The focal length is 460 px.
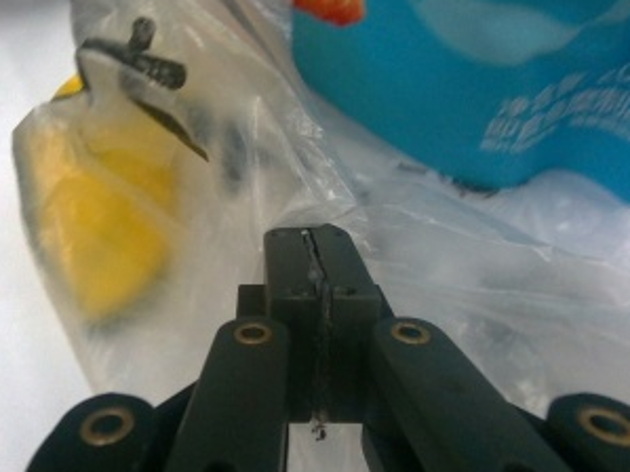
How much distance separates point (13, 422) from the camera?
109 mm

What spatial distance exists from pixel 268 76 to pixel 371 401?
9.8 centimetres

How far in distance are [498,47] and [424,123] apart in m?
0.030

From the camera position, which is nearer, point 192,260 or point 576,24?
point 576,24

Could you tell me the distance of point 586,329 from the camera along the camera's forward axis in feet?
0.348

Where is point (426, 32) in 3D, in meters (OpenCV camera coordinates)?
(0.021, -0.039, 0.090)

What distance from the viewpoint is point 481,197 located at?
0.122 metres

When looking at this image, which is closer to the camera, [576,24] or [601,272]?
[576,24]

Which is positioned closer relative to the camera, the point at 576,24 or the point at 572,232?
the point at 576,24

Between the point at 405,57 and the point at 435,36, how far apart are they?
0.011 meters

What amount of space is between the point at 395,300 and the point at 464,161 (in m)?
0.042

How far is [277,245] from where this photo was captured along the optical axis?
0.312 ft

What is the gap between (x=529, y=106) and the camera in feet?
0.313

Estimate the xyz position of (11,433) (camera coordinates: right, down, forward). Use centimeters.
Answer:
(-7.7, 5.0, 10.8)

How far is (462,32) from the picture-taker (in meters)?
0.084

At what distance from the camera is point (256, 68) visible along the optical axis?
0.452 ft

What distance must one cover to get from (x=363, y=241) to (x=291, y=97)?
0.051 metres

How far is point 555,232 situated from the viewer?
4.55 inches

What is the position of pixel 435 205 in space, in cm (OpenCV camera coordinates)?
(2.5, -0.6, 10.0)

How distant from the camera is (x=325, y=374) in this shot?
0.264 feet
